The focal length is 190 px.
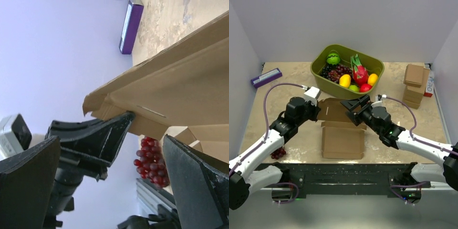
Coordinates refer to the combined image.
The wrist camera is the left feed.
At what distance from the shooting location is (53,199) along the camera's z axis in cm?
27.8

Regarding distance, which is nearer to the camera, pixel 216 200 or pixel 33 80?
pixel 216 200

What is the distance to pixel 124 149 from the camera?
2.425ft

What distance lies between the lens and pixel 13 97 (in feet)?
2.15

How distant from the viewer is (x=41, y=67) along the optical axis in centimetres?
68.4

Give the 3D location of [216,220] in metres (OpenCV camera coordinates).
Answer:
(0.041, 0.042, 0.074)

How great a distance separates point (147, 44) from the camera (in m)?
0.60

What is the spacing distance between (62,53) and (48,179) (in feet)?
2.17

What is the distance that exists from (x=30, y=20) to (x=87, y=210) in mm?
740

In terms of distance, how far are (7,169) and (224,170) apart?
9.3 cm

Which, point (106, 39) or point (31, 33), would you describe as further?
point (106, 39)

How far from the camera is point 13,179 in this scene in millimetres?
79

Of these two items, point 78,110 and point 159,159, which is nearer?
point 159,159

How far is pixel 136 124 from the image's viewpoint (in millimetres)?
285

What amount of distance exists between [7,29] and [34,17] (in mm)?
103

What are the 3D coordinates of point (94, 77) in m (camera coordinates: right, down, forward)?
(-0.079, -0.145, 0.730)

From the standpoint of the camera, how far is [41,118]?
2.210 ft

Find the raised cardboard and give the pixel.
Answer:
[194, 81]
